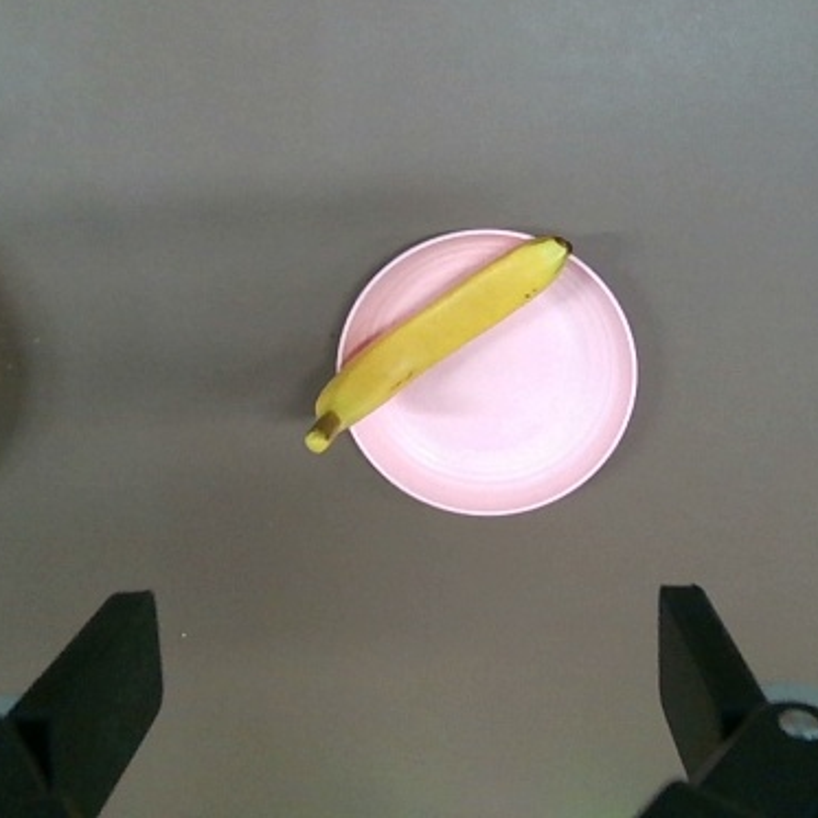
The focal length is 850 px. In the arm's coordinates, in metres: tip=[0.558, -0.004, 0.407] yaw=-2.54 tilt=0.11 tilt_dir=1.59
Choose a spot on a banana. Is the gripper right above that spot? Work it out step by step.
Banana: at (496, 290)
Going straight down, the gripper lands at: (479, 267)
Gap right in the picture ≈ 0.011 m
Gap up in the picture ≈ -0.012 m
Picture right, in the arm's axes = (cos(yaw), sin(yaw)) = (cos(-2.54), sin(-2.54)) = (-0.824, -0.566)
Picture up, in the arm's axes = (-sin(yaw), cos(yaw)) = (0.566, -0.824)
Move = gap right × picture right + gap up × picture up = 0.011 × (-0.824, -0.566) + (-0.012) × (0.566, -0.824) = (-0.016, 0.004) m
New position = tip + move = (0.558, -0.004) + (-0.016, 0.004) = (0.542, 0.000) m
Distance to move = √((-0.016)² + 0.004²) = 0.016 m
Lined up (within 0.02 m)? 0.016 < 0.02, so yes
